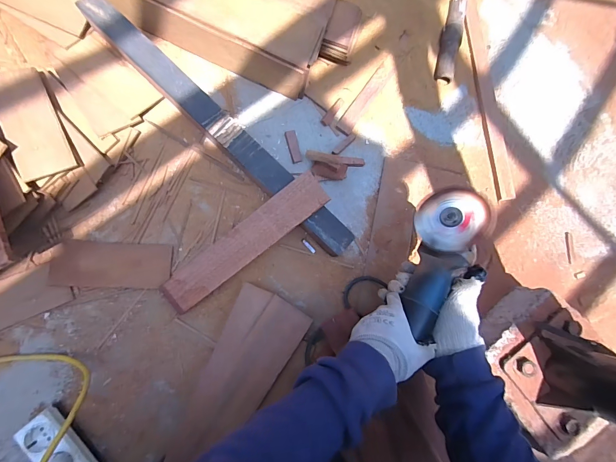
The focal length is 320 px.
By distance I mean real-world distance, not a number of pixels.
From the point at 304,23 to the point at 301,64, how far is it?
2.66 inches

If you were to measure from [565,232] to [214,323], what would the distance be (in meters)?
0.726

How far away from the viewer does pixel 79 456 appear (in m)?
0.492

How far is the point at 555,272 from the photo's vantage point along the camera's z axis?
2.139 ft

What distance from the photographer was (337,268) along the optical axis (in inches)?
23.83

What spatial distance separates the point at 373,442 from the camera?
1.704 ft

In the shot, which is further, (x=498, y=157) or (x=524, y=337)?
(x=498, y=157)

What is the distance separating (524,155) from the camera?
0.673 metres

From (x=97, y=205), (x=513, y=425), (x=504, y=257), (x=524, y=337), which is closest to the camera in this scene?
(x=513, y=425)

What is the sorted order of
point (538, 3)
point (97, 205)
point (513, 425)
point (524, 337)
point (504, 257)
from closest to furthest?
point (513, 425), point (524, 337), point (97, 205), point (504, 257), point (538, 3)

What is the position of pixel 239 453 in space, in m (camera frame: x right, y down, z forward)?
(-0.060, 0.196, 0.280)

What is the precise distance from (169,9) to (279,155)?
1.043ft

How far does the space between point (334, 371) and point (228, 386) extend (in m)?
0.255

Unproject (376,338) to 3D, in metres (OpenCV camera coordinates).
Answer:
(0.084, 0.134, 0.395)

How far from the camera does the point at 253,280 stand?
588mm

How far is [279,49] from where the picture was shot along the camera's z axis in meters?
0.563

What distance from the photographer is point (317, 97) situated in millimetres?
639

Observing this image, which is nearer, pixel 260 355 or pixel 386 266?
pixel 260 355

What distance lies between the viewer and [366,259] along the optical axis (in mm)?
611

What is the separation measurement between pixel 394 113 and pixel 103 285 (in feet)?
2.126

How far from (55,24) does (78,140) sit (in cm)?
25.8

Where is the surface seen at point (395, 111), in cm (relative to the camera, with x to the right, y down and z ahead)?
(18.2, -25.0, 65.7)

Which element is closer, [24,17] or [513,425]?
[513,425]
